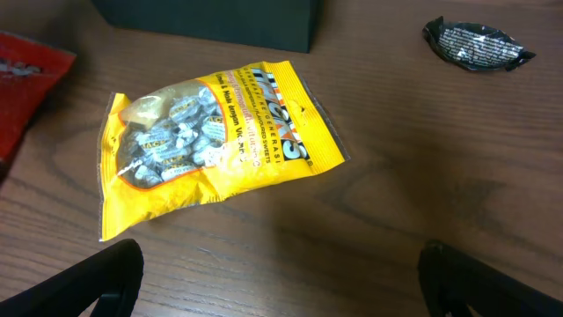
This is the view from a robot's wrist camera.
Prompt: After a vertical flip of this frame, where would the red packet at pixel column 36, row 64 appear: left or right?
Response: left

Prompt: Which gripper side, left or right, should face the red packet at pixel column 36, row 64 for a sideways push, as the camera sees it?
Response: left

